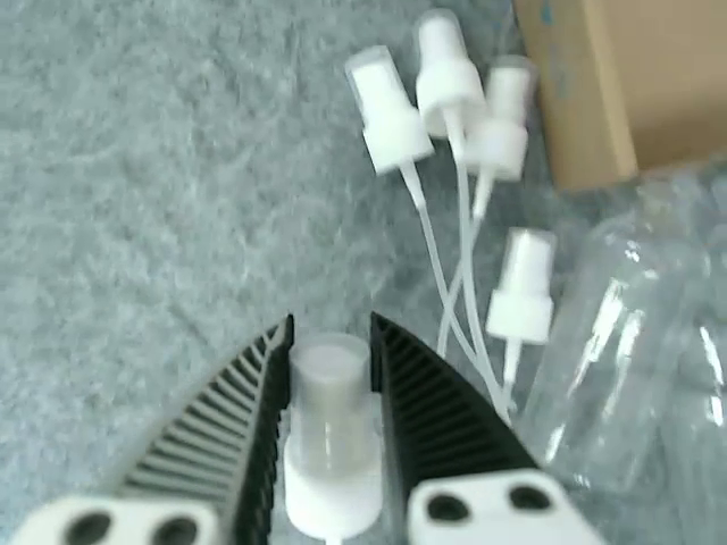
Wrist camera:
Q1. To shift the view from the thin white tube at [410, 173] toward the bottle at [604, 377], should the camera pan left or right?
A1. right

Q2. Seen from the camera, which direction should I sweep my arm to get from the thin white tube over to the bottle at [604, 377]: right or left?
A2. right

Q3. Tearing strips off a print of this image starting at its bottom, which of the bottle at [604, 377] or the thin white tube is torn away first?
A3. the bottle

